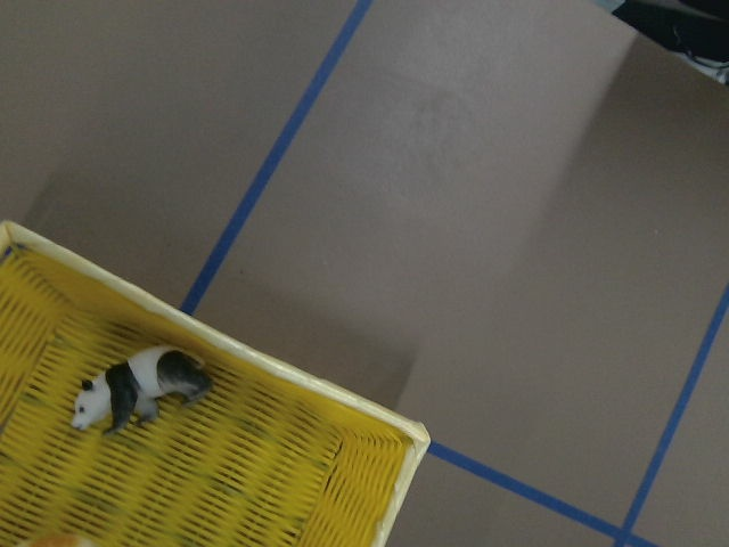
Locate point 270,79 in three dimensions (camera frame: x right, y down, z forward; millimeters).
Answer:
(-72, -147, 401)

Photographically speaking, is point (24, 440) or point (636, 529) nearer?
point (24, 440)

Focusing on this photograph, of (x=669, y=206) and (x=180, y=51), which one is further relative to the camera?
(x=669, y=206)

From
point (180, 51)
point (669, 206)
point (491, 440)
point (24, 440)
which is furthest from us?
point (669, 206)

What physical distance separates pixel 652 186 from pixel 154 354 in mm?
426

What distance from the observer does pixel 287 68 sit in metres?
0.40

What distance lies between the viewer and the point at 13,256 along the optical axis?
310mm

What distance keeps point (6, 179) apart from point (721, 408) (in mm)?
603

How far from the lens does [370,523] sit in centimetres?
33.8

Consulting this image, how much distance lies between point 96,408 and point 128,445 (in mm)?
45

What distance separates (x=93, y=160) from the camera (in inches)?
14.79

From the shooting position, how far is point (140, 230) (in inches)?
14.94

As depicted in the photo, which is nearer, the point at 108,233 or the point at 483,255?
the point at 108,233

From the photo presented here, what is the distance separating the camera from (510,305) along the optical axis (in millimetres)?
430

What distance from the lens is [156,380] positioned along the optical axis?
344 mm

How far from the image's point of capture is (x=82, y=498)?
1.167 feet

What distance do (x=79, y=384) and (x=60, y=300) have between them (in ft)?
0.20

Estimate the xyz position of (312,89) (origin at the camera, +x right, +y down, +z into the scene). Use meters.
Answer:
(-0.040, -0.141, 0.407)

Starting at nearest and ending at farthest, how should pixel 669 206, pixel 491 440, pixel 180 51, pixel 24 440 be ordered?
pixel 24 440
pixel 180 51
pixel 491 440
pixel 669 206

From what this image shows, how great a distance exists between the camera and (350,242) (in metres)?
0.41

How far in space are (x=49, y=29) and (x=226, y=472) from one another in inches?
13.44

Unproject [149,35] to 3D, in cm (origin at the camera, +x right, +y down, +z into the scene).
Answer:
(-15.8, -17.4, 38.6)

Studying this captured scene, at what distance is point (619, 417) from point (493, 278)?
0.16 metres
